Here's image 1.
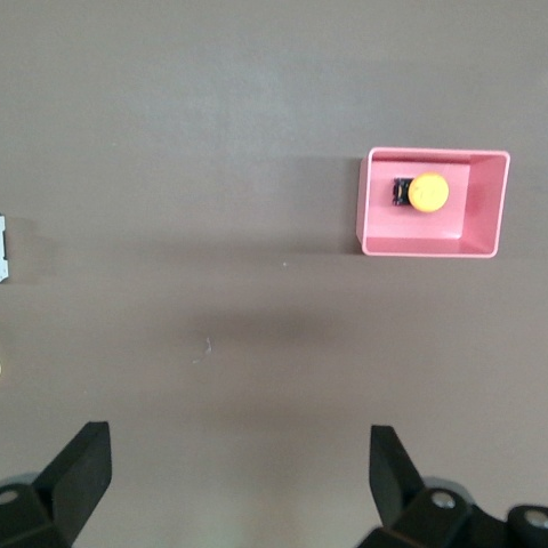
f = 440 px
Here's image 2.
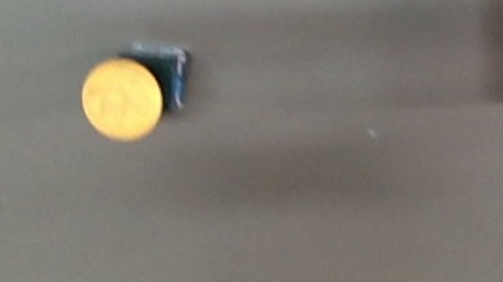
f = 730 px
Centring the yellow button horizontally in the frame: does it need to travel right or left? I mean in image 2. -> Right.
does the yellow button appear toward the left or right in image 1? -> Right.
